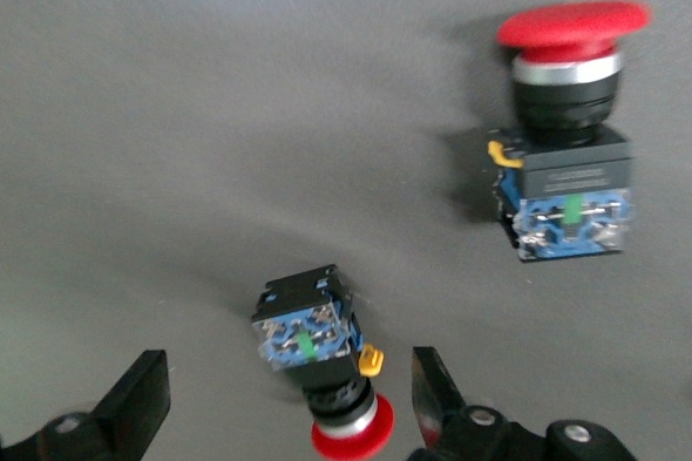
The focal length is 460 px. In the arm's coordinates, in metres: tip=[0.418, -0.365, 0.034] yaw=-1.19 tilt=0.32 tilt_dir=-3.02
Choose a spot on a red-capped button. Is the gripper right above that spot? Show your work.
Red-capped button: pixel (570, 31)
Where the gripper would land: (295, 361)
Offset right in the image ≈ 0.080 m
Offset up in the image ≈ 0.117 m
Image right, in the arm's axes = (cos(yaw), sin(yaw)) = (cos(-1.19), sin(-1.19)) = (0.372, -0.928)
Image up, in the arm's axes = (-sin(yaw), cos(yaw)) = (0.928, 0.372)
Move = offset right × image right + offset up × image up = 0.080 × (0.372, -0.928) + 0.117 × (0.928, 0.372) = (0.138, -0.031) m
New position = tip + move = (0.418, -0.365) + (0.138, -0.031) = (0.556, -0.396) m
Distance to move = √(0.138² + (-0.031)²) = 0.141 m
Lined up (within 0.02 m)? 0.141 ≥ 0.02, so no
